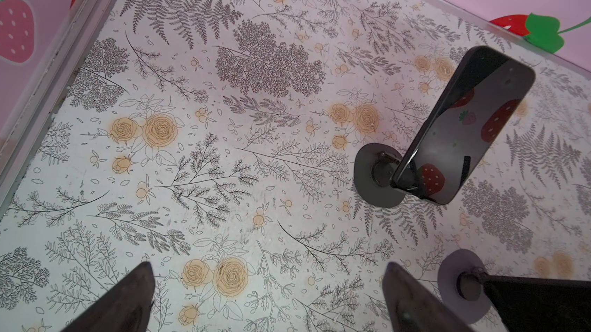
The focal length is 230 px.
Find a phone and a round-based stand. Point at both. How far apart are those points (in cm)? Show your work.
Phone: at (487, 88), depth: about 21.7 cm
Round-based stand: at (376, 166), depth: about 31.5 cm
Offset across the image: about 10.0 cm
Depth offset = 31.5 - 21.7 = 9.8 cm
Total distance = sqrt(offset across the image^2 + depth offset^2) = sqrt(10.0^2 + 9.8^2) = 14.0 cm
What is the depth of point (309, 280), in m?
0.277
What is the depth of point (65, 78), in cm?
27.1
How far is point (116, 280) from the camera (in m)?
0.244
